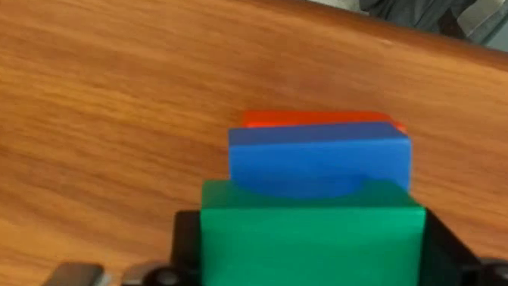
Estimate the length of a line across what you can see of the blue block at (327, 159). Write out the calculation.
True span ≈ 5.7 cm
Edges: (229, 162), (411, 158)
Span in pixels = √((411 - 229)² + (162 - 158)²) = 182 px
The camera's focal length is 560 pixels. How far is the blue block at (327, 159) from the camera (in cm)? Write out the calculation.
Depth = focal length × true span / span in pixels = 560 × 5.7 / 182 = 17.5 cm
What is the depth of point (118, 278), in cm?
26.5
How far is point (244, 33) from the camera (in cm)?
24.5
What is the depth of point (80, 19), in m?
0.240
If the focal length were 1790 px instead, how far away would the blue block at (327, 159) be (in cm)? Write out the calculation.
Depth = focal length × true span / span in pixels = 1790 × 5.7 / 182 = 56.1 cm
